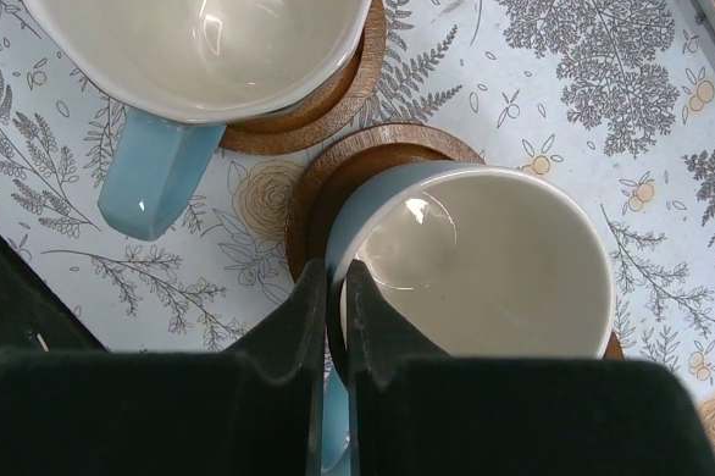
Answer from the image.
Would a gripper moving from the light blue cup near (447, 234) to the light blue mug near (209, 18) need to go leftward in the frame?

yes

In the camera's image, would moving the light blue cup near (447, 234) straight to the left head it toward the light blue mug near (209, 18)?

yes

